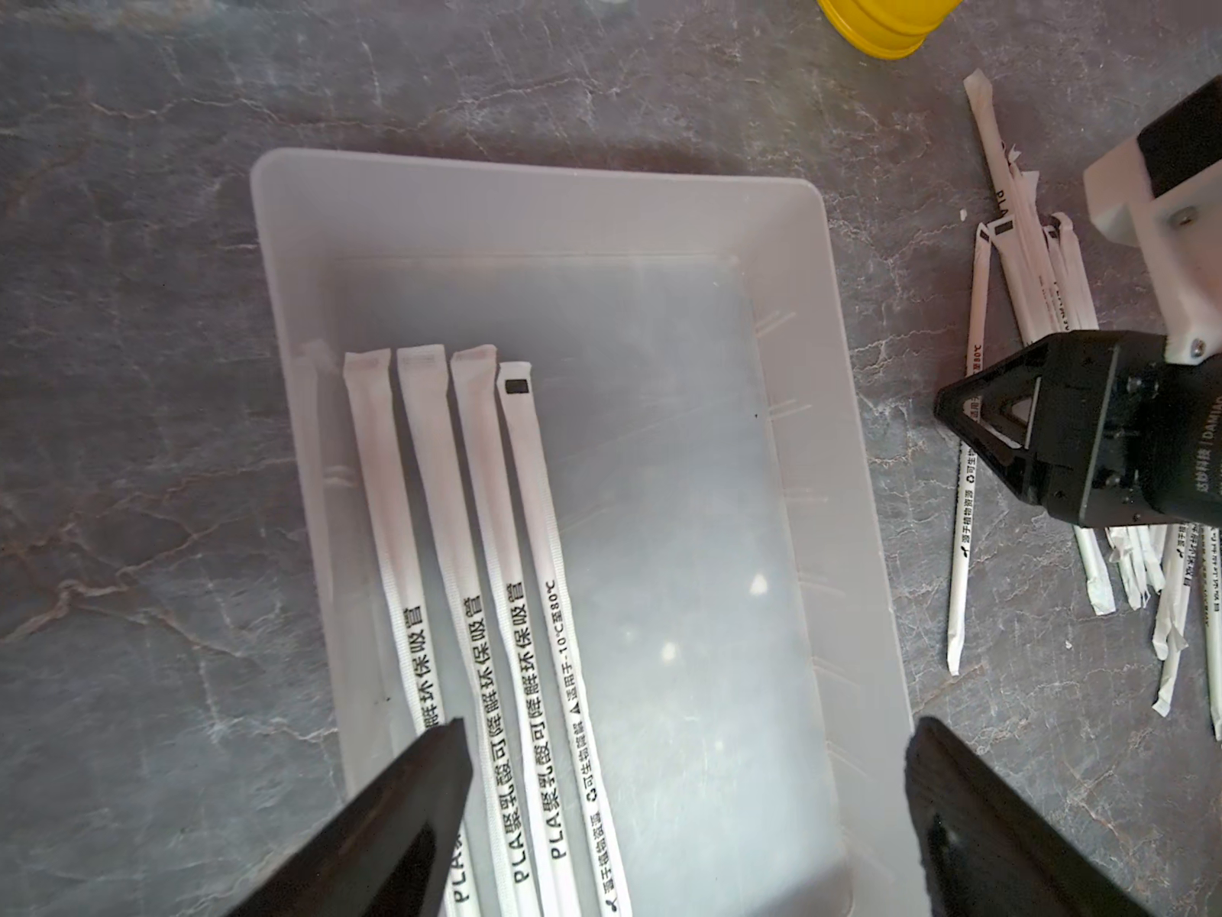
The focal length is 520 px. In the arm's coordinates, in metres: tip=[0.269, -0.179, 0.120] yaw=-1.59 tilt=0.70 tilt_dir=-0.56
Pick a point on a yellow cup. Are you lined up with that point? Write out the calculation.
Yellow cup: at (869, 33)
Going straight down, the gripper lands at: (571, 634)
Error right in the image ≈ 0.155 m
Error up in the image ≈ 0.283 m
Image right, in the arm's axes = (cos(yaw), sin(yaw)) = (cos(-1.59), sin(-1.59)) = (-0.019, -1.000)
Image up, in the arm's axes = (-sin(yaw), cos(yaw)) = (1.000, -0.019)
Move = error right × image right + error up × image up = 0.155 × (-0.019, -1.000) + 0.283 × (1.000, -0.019) = (0.280, -0.160) m
Target = tip + move = (0.269, -0.179) + (0.280, -0.160) = (0.549, -0.339) m
Length of the move = √(0.280² + (-0.160)²) = 0.322 m
Lined up (within 0.02 m)? 0.322 ≥ 0.02, so no
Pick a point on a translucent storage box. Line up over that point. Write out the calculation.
Translucent storage box: at (655, 284)
Going straight down, the gripper lands at: (571, 634)
Error right in the image ≈ 0.034 m
Error up in the image ≈ 0.134 m
Image right, in the arm's axes = (cos(yaw), sin(yaw)) = (cos(-1.59), sin(-1.59)) = (-0.019, -1.000)
Image up, in the arm's axes = (-sin(yaw), cos(yaw)) = (1.000, -0.019)
Move = error right × image right + error up × image up = 0.034 × (-0.019, -1.000) + 0.134 × (1.000, -0.019) = (0.133, -0.037) m
Target = tip + move = (0.269, -0.179) + (0.133, -0.037) = (0.402, -0.216) m
Length of the move = √(0.133² + (-0.037)²) = 0.138 m
Lined up before moving (within 0.02 m)? 0.138 ≥ 0.02, so no
